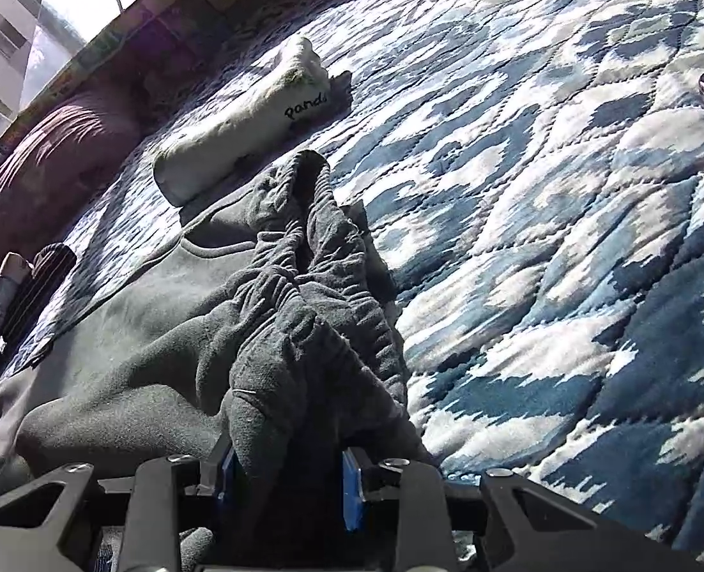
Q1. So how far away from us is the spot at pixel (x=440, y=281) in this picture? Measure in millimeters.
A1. Depth: 190 millimeters.

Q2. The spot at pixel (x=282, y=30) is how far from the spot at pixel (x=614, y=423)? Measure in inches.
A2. I get 55.2 inches.

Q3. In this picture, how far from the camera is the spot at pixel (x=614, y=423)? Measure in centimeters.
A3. 11.0 centimeters.

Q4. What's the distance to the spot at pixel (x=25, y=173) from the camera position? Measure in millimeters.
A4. I'd estimate 1148 millimeters.

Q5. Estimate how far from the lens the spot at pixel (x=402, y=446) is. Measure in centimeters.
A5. Roughly 12.5 centimeters from the viewpoint.

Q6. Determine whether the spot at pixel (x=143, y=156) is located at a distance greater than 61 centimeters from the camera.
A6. yep

